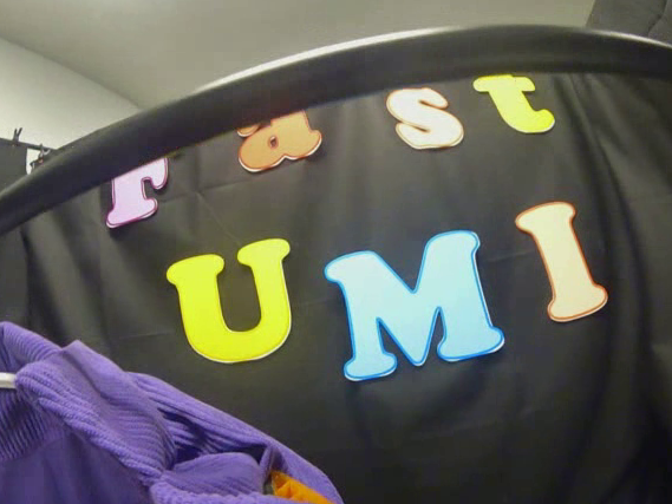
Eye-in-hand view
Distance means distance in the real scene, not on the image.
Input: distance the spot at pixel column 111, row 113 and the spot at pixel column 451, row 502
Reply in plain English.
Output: Straight line: 3.072 m.
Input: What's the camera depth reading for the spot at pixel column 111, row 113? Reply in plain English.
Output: 2.281 m from the camera.
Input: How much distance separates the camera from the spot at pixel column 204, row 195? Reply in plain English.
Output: Depth: 0.979 m.
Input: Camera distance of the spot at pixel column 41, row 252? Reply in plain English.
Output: Somewhere near 0.906 m.
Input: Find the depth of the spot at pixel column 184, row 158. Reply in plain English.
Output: Roughly 1.023 m.
